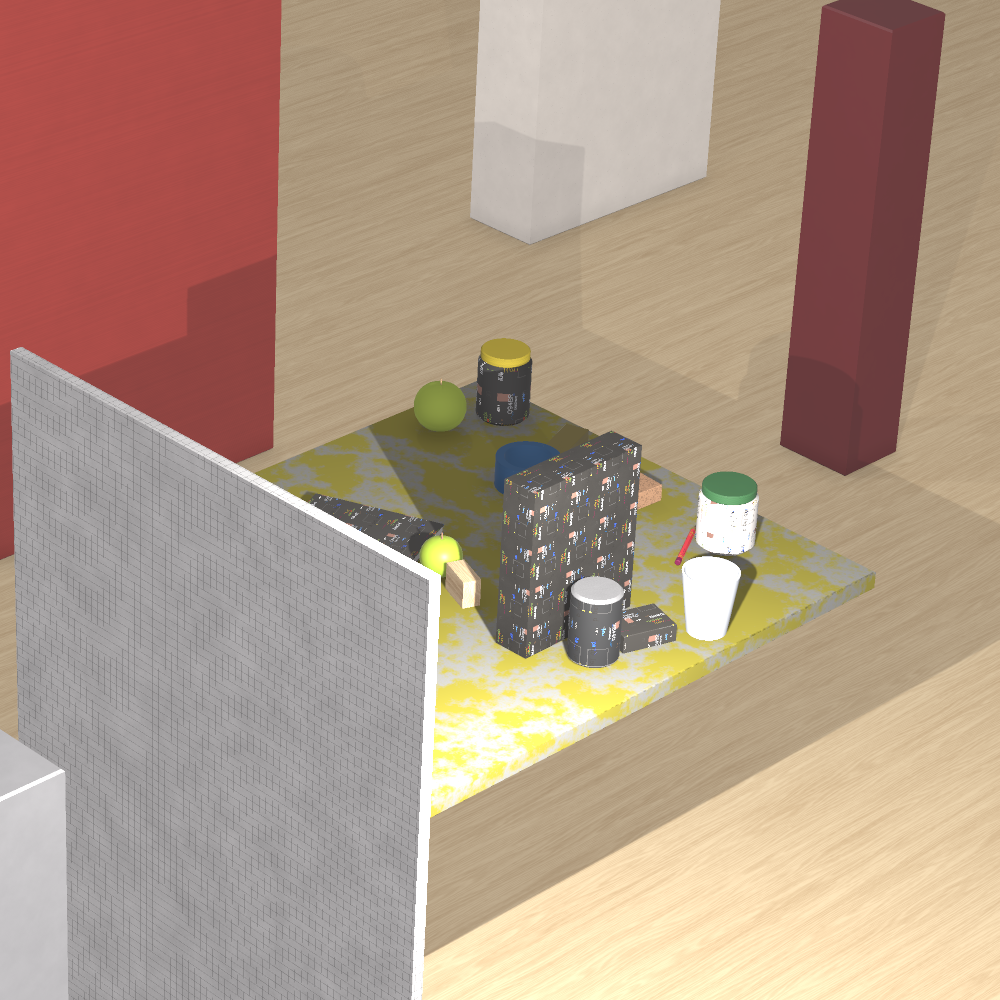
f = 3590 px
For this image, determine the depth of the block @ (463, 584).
5.13 meters
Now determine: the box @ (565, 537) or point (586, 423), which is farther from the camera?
Point (586, 423)
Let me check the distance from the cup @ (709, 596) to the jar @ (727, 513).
0.25 meters
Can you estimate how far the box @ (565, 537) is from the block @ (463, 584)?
0.21 meters
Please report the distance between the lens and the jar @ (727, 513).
5.27 meters
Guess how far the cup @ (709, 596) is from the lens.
5.05 meters
